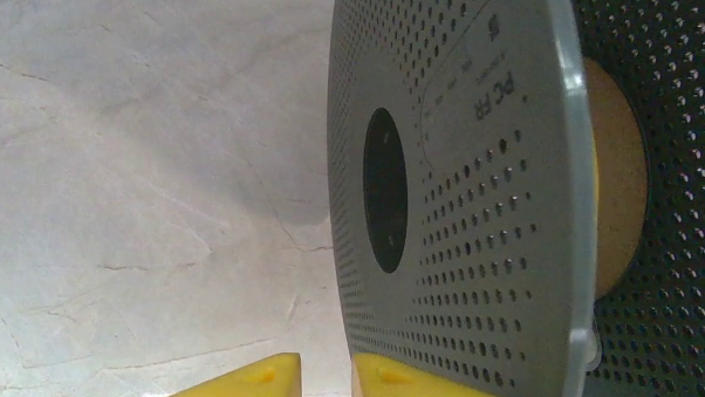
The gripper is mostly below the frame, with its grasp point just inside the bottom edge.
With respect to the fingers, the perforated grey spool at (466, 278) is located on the right.
